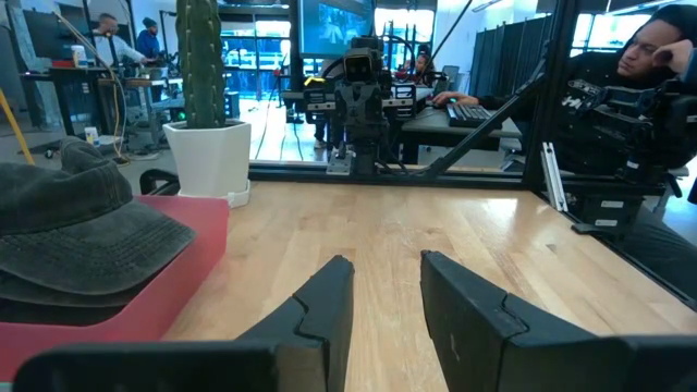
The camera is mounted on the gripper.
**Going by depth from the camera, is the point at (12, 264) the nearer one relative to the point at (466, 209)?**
Yes.

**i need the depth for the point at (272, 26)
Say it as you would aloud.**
Four thousand four hundred seventy-six millimetres.

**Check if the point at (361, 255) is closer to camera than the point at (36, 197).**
No.

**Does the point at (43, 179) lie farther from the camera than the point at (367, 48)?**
No.

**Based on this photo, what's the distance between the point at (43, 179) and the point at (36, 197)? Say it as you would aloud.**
Sixteen millimetres.

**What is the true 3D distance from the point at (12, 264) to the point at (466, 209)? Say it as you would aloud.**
Six hundred one millimetres.

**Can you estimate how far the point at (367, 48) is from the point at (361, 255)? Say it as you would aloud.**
Three hundred thirty-nine millimetres.

